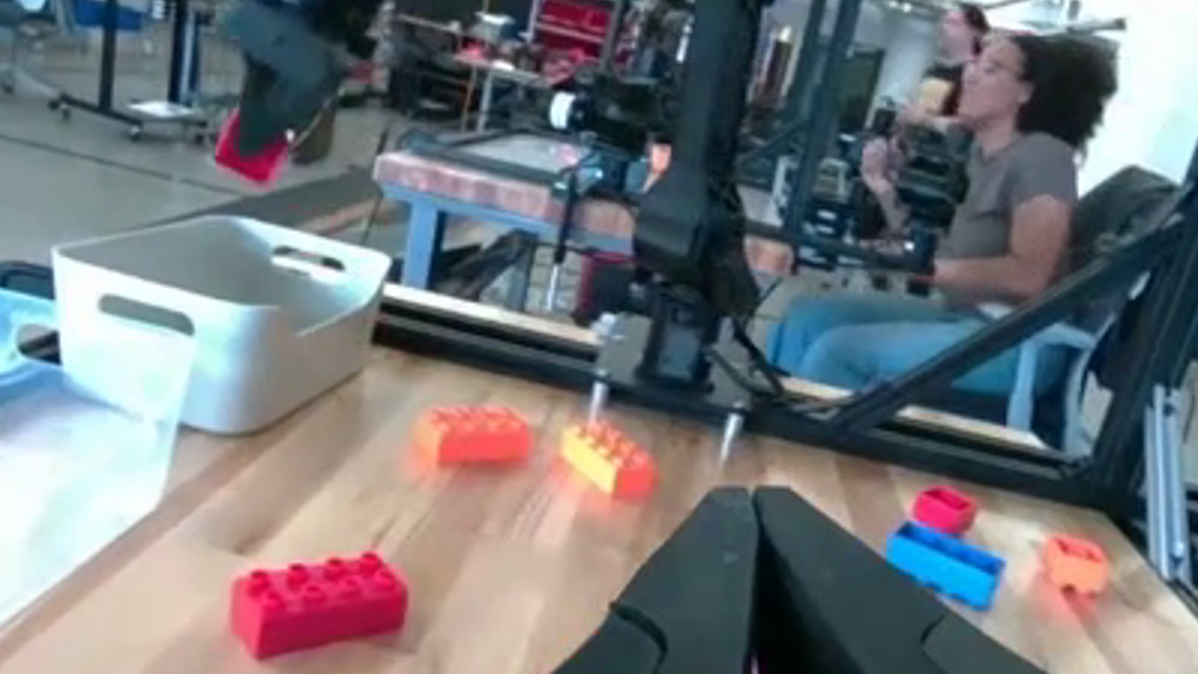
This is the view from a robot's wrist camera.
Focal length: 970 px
Q: If this image were projected onto a thin translucent screen, which side of the blue block at (932,558) would the red block at (306,603) seem to be on, right or left, to someone standing beside the projector?
A) left B) right
A: A
Q: If this photo were flipped upside down, would the red block at (306,603) appear below the orange two-by-four studded brick at (606,459)?
A) yes B) no
A: B
Q: False or true: from the camera, it is false that the red block at (306,603) is right of the orange two-by-four studded brick at (606,459)?
A) true B) false
A: A
Q: To get the red block at (306,603) sharp after focusing on the orange block at (1073,555), would the focus have to move closer in?
A) no B) yes
A: B
Q: Suppose a radar at the camera lens pinged once. Would the echo off the blue block at (932,558) arrive before the echo off the red block at (306,603)?
A) yes B) no
A: B
Q: If the blue block at (932,558) and the orange two-by-four studded brick at (606,459) swapped places, would the blue block at (932,558) end up farther left in the picture?
A) no B) yes
A: B
